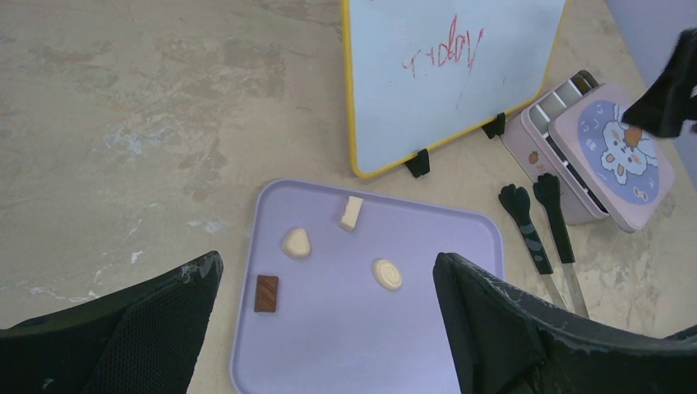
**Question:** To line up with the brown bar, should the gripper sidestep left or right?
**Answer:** left

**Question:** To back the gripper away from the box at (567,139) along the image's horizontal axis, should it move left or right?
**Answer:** left

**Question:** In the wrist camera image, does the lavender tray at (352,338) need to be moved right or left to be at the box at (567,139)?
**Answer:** right

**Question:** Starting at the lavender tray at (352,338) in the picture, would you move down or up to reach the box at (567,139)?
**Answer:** up

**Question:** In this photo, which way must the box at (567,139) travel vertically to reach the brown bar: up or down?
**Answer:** down

